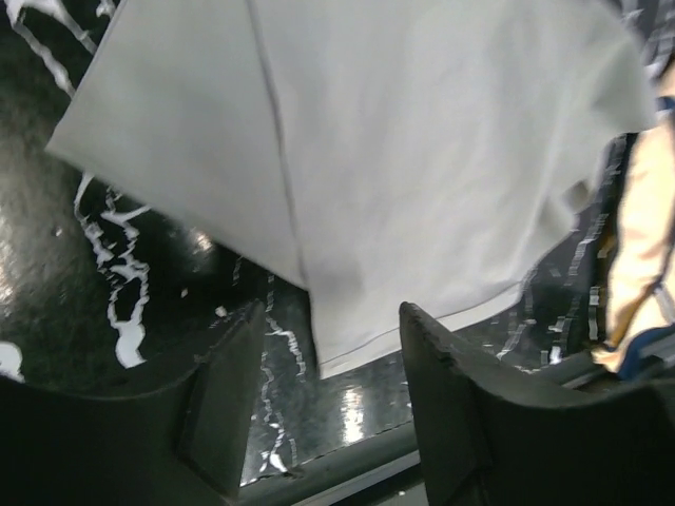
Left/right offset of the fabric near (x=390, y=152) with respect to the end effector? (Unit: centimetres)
right: 2 cm
